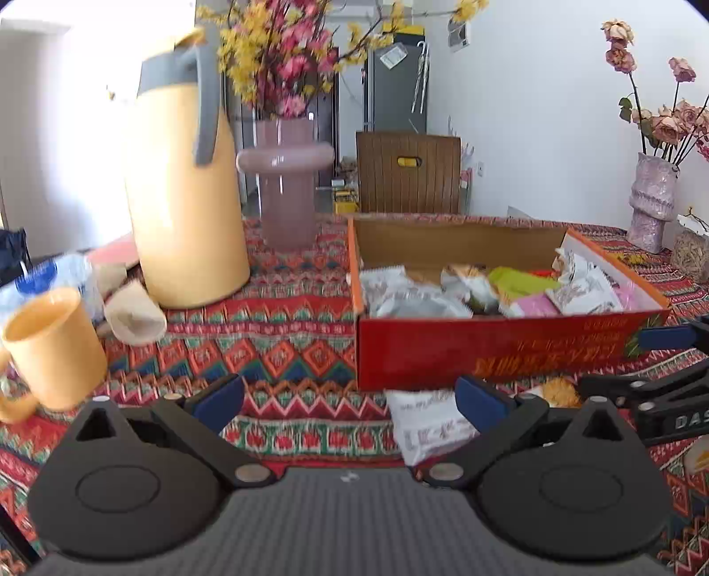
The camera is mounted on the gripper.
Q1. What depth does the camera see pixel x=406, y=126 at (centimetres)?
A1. 279.3 centimetres.

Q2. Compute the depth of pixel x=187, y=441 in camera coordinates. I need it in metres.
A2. 0.067 metres.

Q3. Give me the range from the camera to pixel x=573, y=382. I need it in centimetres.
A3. 24.0 centimetres.

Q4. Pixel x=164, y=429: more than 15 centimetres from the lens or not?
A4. No.

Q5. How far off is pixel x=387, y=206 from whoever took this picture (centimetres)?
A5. 121.2 centimetres.

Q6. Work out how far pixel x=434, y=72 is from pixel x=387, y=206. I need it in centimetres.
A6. 206.6 centimetres.

